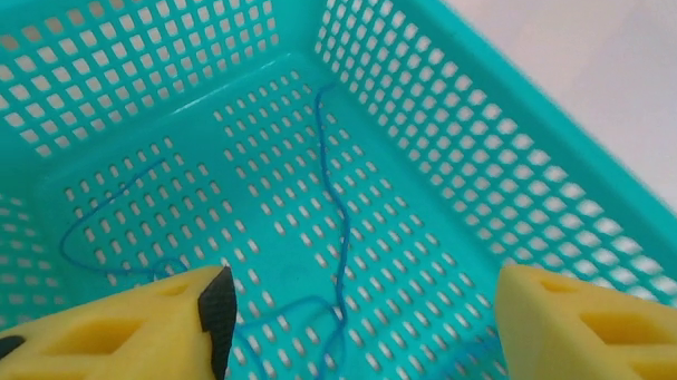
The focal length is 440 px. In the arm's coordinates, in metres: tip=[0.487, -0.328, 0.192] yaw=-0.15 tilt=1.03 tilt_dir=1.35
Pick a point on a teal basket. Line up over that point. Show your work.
Teal basket: pixel (176, 50)
Going straight down, the gripper lands at: (329, 361)
Offset right in the picture ~ -0.104 m
Offset up in the picture ~ 0.166 m
Picture right, in the arm's axes = (cos(yaw), sin(yaw)) = (cos(-0.15), sin(-0.15)) = (0.989, -0.149)
Picture up, in the arm's axes = (-sin(yaw), cos(yaw)) = (0.149, 0.989)
Move = offset right * picture right + offset up * picture up = -0.104 * (0.989, -0.149) + 0.166 * (0.149, 0.989) = (-0.078, 0.180) m
New position = tip + move = (0.487, -0.328) + (-0.078, 0.180) = (0.409, -0.148) m
Distance to move = sqrt((-0.078)**2 + 0.180**2) = 0.196 m
Lined up already (within 0.02 m)? 0.196 >= 0.02, so no
